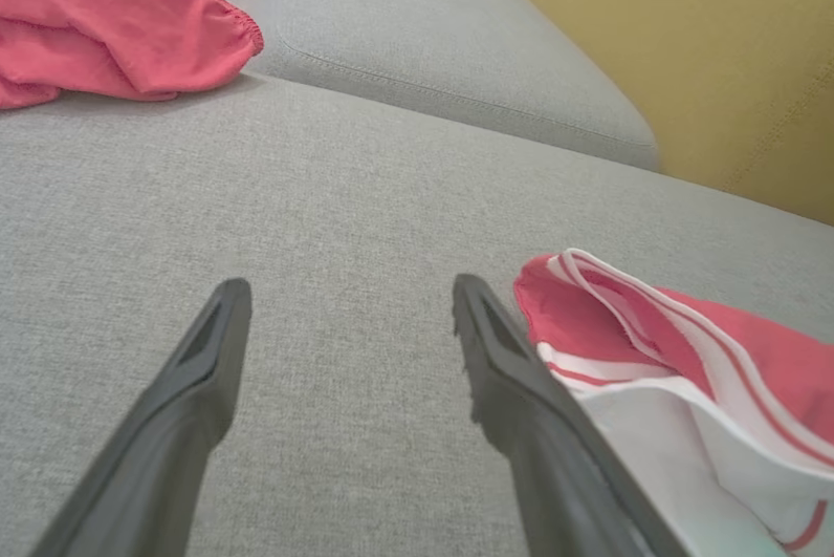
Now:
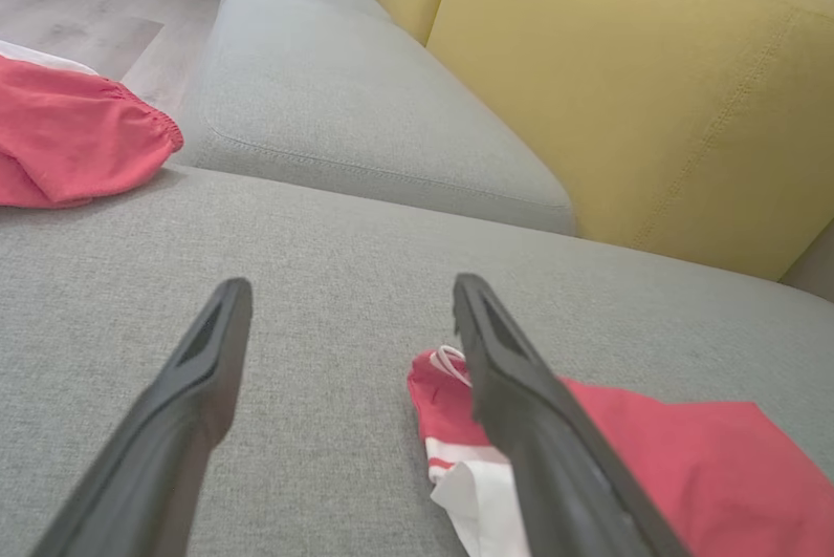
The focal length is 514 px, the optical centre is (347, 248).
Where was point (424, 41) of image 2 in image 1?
out of view
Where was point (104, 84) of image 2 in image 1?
out of view
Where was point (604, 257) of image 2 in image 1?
[700, 195]
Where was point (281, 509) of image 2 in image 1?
[384, 405]
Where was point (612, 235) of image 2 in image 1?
[698, 180]
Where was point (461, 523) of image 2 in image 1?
hidden
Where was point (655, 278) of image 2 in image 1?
[755, 221]
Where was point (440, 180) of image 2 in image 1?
[519, 109]
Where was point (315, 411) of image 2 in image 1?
[414, 315]
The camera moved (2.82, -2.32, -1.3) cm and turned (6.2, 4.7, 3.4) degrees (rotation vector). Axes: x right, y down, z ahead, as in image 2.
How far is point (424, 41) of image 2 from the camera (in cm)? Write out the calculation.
In image 1: out of view, so can't triangulate
Depth by eye ~ 163.6 cm
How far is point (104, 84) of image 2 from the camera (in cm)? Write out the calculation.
In image 1: out of view, so can't triangulate
Depth by eye ~ 38.6 cm
